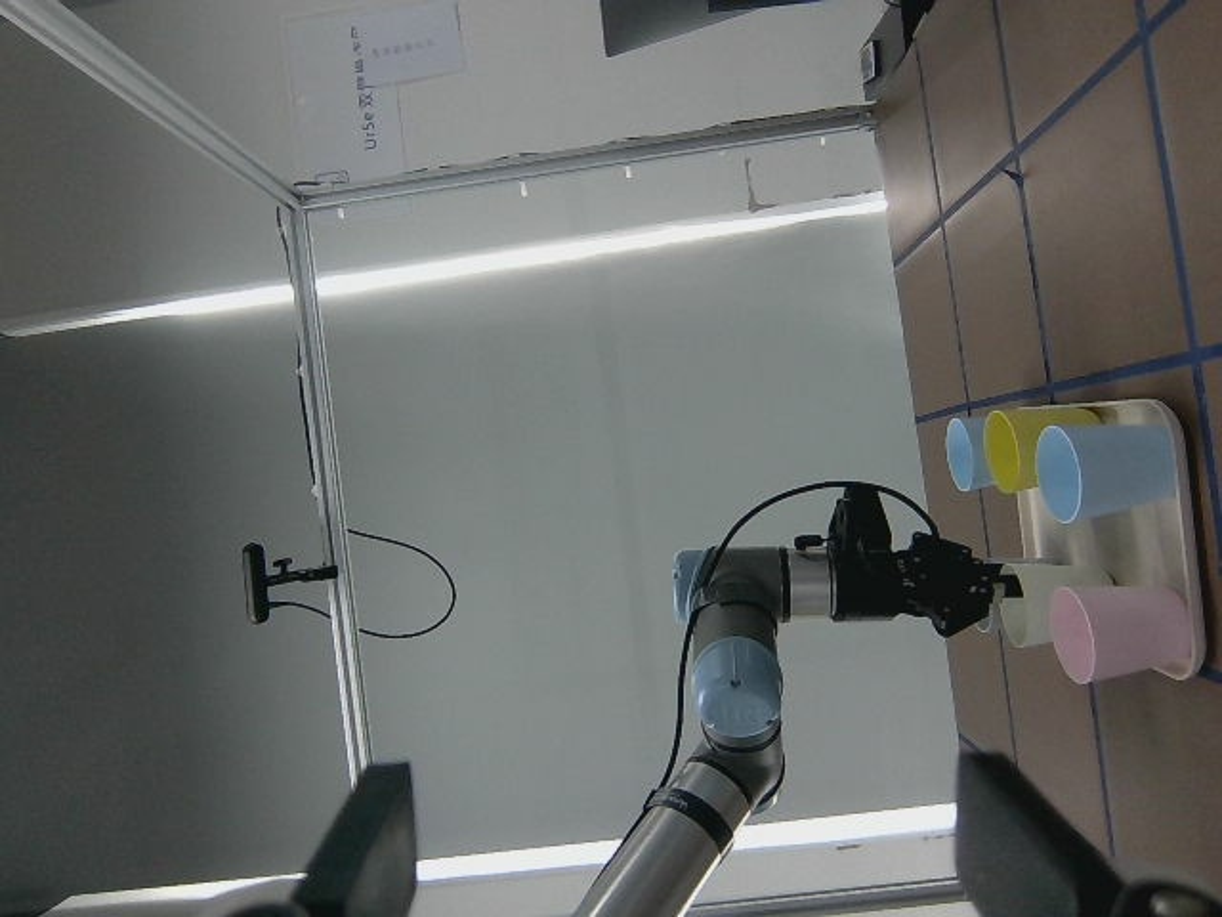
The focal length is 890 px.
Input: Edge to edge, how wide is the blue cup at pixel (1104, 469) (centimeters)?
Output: roughly 6.5 centimeters
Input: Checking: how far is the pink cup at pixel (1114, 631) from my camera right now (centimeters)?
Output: About 66.9 centimeters from the camera.
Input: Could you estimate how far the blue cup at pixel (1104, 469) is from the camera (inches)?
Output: 25.8 inches from the camera.
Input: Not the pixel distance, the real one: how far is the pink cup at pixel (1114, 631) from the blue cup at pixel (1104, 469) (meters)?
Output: roughly 0.124 meters
